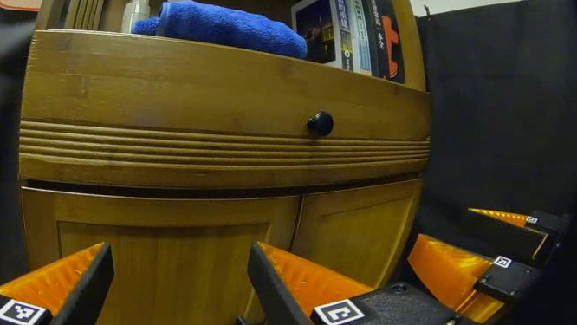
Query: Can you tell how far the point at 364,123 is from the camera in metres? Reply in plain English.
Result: I'd estimate 0.317 m.
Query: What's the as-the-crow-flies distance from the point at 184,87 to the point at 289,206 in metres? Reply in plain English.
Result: About 0.171 m, straight-line.
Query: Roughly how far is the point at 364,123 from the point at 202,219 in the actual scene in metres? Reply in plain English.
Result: I'd say 0.212 m.
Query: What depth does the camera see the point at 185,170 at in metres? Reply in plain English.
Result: It's 0.209 m away.
